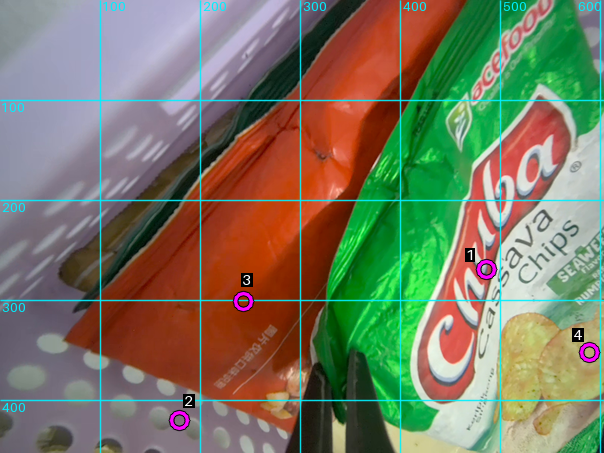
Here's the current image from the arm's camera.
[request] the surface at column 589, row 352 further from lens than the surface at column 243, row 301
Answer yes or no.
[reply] Yes
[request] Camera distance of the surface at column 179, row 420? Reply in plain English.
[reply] Roughly 104 millimetres.
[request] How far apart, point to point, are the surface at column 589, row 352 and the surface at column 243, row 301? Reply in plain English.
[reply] About 190 millimetres, straight-line.
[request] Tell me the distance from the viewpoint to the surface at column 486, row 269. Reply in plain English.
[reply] Looks like 107 millimetres.
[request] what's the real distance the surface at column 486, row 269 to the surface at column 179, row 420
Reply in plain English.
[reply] ~141 millimetres
